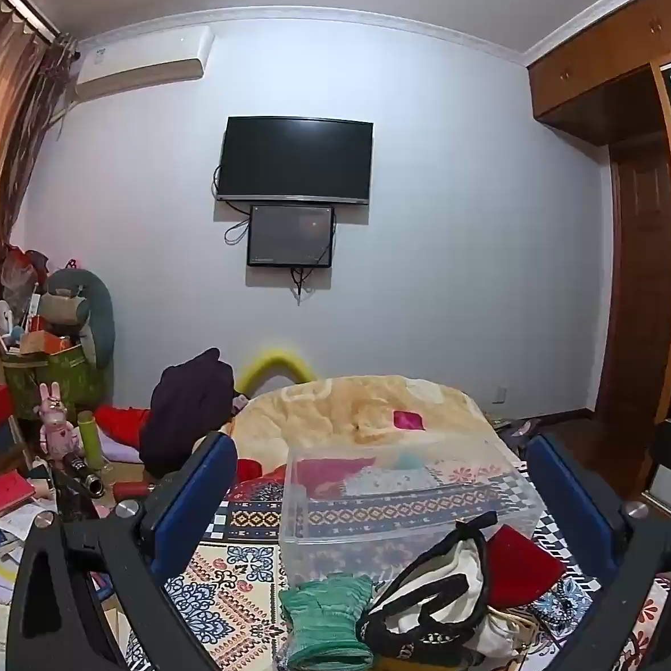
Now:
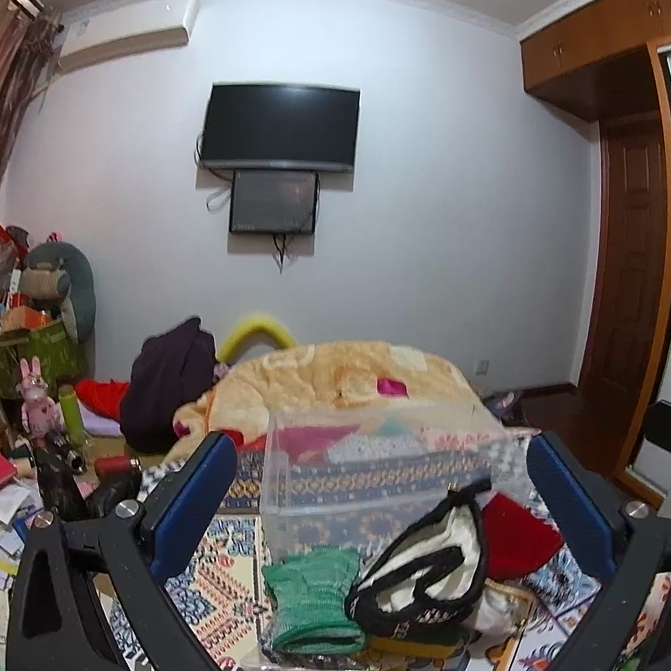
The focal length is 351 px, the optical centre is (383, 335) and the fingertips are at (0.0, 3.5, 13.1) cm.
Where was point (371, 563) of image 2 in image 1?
[382, 590]
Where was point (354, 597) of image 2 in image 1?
[365, 621]
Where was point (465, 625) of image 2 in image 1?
[468, 648]
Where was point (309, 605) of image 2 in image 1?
[323, 627]
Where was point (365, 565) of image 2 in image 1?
[377, 591]
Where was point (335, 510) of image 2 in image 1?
[350, 540]
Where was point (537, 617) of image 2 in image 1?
[540, 642]
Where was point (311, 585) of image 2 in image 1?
[325, 609]
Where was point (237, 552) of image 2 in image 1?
[256, 578]
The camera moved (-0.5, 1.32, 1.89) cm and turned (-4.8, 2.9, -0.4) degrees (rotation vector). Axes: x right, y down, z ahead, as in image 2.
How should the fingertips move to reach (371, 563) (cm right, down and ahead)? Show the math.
Match in image 1: (382, 590)
Lens distortion: too large to triangulate
Depth by eye ≈ 26.9 cm
Right of the camera ≈ -1.1 cm
Down from the camera ≈ 20.8 cm
Offset = (right, down, depth) − fingertips = (-1.1, 20.8, 26.9) − (0.0, 3.5, 13.1) = (-1.1, 17.3, 13.8) cm
Is that point where the fingertips would close? no
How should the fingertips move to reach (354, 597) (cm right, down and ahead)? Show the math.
Match in image 1: (365, 621)
Lens distortion: too large to triangulate
Depth by eye ≈ 17.9 cm
Right of the camera ≈ -1.9 cm
Down from the camera ≈ 17.0 cm
Offset = (right, down, depth) − fingertips = (-1.9, 17.0, 17.9) − (0.0, 3.5, 13.1) = (-1.9, 13.5, 4.8) cm
Is that point where the fingertips would close? no
